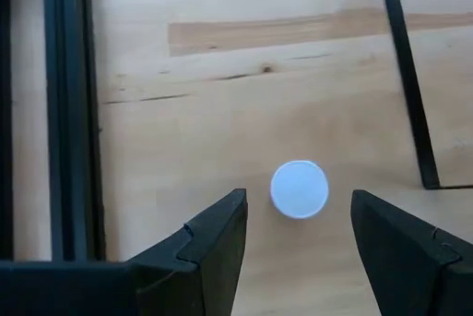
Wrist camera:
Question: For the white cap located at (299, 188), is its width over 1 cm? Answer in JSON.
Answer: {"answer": true}

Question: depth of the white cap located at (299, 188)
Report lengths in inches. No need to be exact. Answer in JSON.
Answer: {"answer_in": 5}

